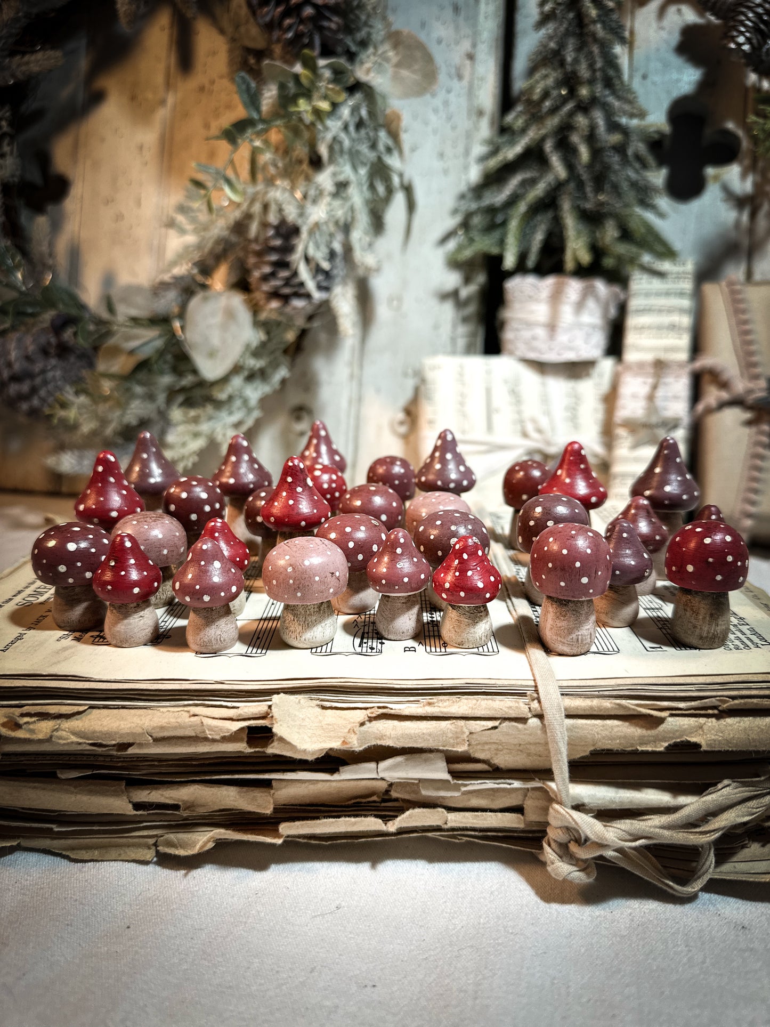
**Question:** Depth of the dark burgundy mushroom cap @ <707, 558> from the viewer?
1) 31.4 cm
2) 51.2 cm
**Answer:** 1) 31.4 cm

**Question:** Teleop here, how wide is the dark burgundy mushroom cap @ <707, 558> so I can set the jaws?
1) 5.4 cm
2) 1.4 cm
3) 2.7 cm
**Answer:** 3) 2.7 cm

